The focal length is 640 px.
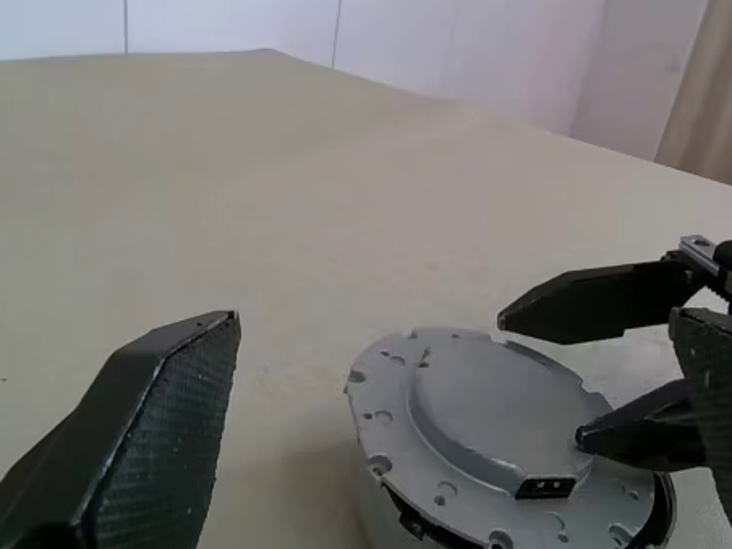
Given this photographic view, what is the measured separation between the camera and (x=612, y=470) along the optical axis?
164 millimetres

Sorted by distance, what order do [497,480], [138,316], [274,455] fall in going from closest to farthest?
[497,480] < [274,455] < [138,316]

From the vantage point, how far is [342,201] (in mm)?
407

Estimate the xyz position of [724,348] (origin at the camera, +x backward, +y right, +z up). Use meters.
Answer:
(-0.086, 0.049, -0.010)

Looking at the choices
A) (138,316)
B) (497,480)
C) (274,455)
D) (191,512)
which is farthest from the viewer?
(138,316)

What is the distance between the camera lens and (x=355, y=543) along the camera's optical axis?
6.68 inches

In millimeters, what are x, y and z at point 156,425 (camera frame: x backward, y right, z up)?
(-71, -23, -17)

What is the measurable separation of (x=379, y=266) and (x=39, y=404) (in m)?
0.172

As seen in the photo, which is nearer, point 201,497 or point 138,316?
point 201,497

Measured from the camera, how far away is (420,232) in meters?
0.379

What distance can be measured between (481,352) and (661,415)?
0.056 m

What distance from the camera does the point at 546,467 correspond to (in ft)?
0.517

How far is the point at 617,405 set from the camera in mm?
234

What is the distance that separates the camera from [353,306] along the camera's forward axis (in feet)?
0.938

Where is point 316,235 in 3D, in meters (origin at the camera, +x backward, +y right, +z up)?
(-0.353, -0.026, 0.021)

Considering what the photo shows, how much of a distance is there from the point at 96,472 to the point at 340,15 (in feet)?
3.088

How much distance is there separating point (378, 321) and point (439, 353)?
0.272 ft

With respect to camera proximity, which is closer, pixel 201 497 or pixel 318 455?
pixel 201 497

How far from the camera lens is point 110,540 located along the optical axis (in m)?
0.062

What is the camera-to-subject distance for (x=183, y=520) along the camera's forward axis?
7.8 centimetres

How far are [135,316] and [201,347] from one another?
0.184 meters

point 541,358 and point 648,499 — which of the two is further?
point 541,358

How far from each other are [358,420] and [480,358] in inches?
1.88
